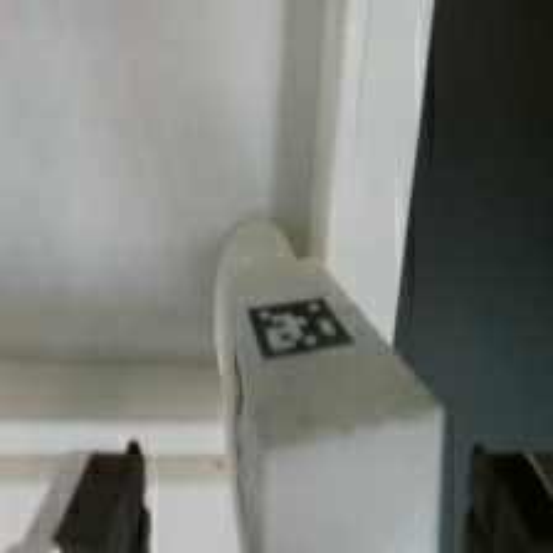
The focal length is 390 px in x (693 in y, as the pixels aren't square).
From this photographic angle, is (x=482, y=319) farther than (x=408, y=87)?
Yes

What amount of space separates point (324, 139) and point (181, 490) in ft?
0.278

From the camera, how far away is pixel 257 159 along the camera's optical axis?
0.146m

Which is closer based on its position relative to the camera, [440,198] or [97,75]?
[97,75]

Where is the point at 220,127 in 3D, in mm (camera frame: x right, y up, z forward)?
(-22, 30, 142)

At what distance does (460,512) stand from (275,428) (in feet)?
0.565

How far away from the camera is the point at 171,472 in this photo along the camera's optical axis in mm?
134

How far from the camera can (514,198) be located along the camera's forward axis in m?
0.172

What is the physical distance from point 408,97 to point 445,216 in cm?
5.5

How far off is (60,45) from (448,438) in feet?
0.608

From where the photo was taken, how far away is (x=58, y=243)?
0.139 metres

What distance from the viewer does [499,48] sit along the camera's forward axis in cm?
15.8

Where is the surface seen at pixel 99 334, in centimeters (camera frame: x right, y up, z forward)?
(-6.8, -1.3, 14.7)

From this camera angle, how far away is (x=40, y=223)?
5.39 inches

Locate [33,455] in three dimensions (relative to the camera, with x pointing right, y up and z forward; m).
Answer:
(-0.079, -0.033, 0.125)

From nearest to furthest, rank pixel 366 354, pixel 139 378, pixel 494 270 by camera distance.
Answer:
pixel 366 354 < pixel 139 378 < pixel 494 270

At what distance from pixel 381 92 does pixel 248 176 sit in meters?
0.051

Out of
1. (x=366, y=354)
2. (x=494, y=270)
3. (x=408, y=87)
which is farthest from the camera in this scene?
(x=494, y=270)

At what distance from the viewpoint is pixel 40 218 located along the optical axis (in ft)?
0.449

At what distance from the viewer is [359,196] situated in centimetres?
12.8

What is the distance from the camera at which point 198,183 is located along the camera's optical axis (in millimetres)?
144

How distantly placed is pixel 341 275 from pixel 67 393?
97 mm

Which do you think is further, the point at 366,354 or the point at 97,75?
the point at 97,75
